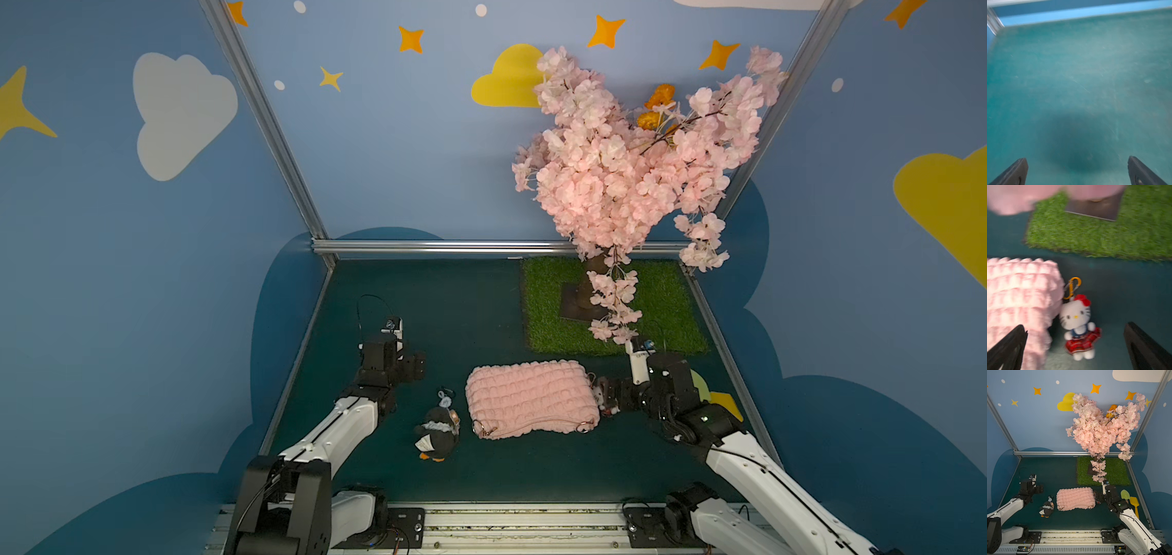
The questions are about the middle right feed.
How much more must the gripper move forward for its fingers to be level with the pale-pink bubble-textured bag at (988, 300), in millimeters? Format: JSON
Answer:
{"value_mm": 78}
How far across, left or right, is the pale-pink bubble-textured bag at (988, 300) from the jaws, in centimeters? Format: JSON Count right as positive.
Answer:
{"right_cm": -14.8}
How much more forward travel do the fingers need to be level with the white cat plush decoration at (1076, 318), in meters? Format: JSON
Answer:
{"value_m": 0.067}
